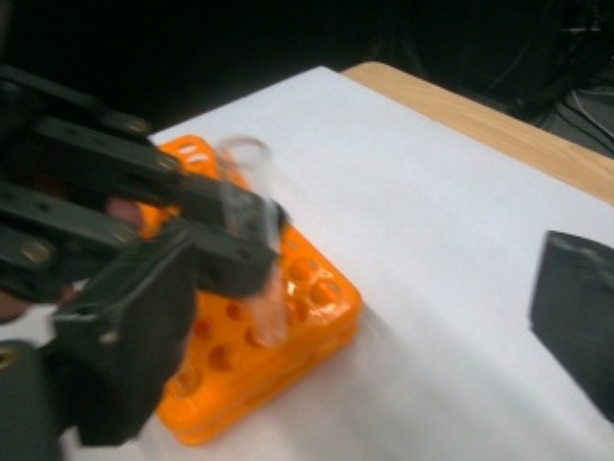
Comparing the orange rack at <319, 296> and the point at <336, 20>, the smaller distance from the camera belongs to the orange rack at <319, 296>.
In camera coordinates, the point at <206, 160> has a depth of 36.0 centimeters.
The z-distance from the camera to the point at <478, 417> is 23.4 centimeters.
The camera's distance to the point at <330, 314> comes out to 23.7 centimeters.
